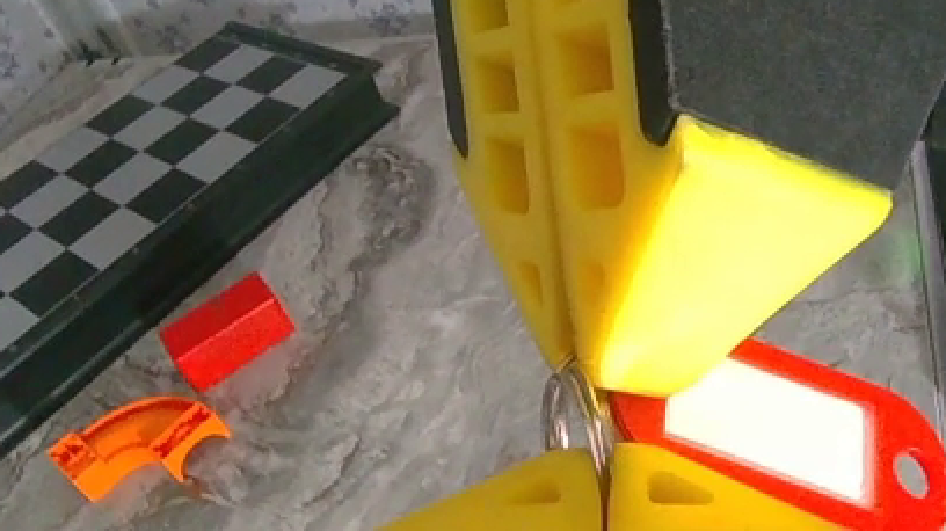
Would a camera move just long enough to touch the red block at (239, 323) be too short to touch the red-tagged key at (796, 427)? No
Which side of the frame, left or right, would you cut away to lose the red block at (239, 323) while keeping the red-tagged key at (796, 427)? Left
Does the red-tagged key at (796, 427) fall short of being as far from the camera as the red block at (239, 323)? Yes
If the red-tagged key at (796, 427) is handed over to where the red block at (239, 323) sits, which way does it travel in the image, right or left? Left
